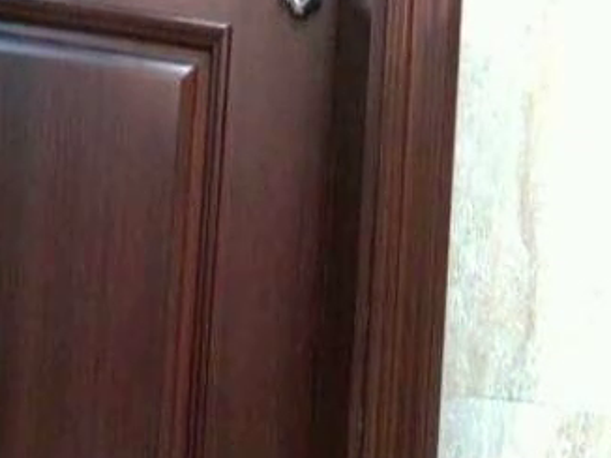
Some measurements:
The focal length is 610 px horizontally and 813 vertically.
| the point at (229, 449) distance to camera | 589mm |
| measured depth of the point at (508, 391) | 569mm |
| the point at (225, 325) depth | 599mm |
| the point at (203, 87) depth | 613mm |
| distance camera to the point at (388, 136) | 550mm |
